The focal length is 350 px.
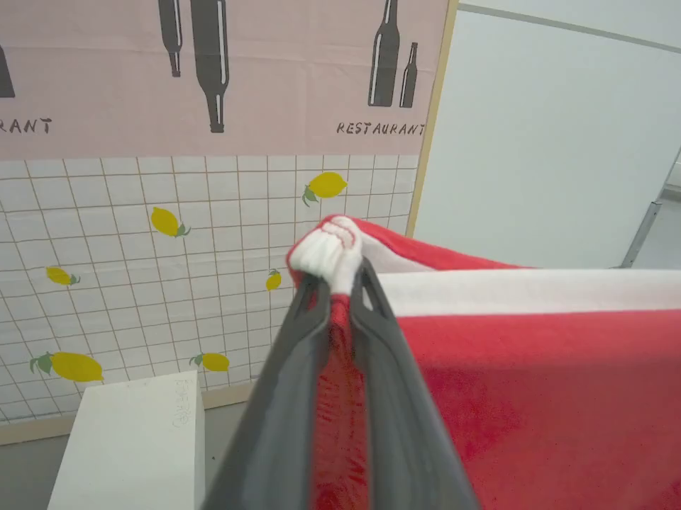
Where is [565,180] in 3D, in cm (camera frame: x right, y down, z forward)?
(70.1, -23.4, 109.6)

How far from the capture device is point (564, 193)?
1.124 metres

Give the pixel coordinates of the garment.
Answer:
(584,397)

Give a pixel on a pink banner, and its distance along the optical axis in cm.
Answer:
[86,77], 42.4 cm

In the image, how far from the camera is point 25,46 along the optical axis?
38.4cm

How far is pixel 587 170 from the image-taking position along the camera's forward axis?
43.53 inches

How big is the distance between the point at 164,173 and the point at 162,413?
453mm

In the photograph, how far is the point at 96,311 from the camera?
594mm

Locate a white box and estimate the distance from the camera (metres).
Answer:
(136, 438), 0.603 metres

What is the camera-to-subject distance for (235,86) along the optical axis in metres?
0.496

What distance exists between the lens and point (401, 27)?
541 mm

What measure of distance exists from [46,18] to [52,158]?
0.578ft

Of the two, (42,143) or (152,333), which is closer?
(42,143)

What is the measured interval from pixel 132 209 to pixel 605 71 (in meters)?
1.216

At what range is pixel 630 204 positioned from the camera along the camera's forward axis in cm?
128.2

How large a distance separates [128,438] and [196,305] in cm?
25.8

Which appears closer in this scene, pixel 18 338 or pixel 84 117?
pixel 84 117

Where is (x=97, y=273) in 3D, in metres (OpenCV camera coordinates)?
(-0.409, 0.031, 0.561)

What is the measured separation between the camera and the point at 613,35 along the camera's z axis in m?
0.894

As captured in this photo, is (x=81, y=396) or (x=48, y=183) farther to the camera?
(x=81, y=396)
